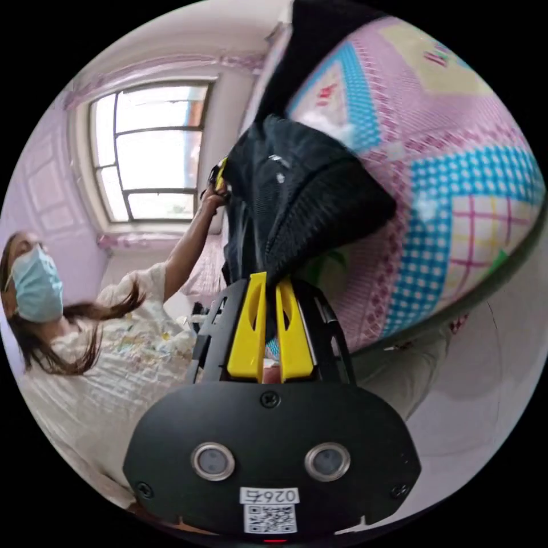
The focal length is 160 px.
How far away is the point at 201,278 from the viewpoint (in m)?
1.850

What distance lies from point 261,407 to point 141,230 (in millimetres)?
2750

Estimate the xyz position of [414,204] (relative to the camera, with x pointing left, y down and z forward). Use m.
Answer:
(-0.092, -0.050, 0.077)

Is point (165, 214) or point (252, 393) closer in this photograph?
point (252, 393)

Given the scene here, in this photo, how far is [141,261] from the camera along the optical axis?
6.740 feet

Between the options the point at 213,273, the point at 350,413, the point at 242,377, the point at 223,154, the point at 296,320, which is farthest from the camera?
the point at 213,273

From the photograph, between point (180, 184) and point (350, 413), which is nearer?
point (350, 413)

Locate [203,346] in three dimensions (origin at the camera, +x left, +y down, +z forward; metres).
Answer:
(0.034, 0.032, 0.068)

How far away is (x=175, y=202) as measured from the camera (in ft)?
5.984

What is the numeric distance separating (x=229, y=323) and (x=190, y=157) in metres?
2.163

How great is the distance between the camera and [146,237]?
183.1 cm

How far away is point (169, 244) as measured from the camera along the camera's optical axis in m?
2.041

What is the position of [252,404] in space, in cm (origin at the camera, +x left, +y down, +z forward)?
(0.8, 4.1, 4.3)

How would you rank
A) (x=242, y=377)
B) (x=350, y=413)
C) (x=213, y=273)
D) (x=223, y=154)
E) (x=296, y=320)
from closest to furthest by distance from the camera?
(x=350, y=413) < (x=242, y=377) < (x=296, y=320) < (x=223, y=154) < (x=213, y=273)

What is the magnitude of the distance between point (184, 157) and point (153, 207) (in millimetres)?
869

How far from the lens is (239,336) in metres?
0.073

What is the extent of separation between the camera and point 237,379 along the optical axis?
59mm

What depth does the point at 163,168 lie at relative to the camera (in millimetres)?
1388

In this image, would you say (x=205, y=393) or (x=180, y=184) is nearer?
(x=205, y=393)

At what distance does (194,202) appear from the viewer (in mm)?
1889

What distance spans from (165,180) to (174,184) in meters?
0.145

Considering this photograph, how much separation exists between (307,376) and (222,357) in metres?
0.037

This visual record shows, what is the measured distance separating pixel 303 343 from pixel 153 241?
2613mm
